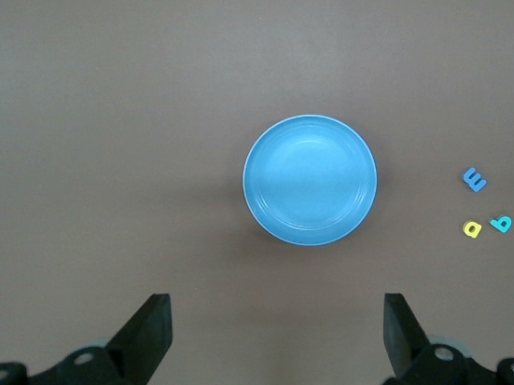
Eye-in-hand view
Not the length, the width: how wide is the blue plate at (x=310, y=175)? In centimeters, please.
19.6
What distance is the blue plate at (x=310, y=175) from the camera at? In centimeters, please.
55.3
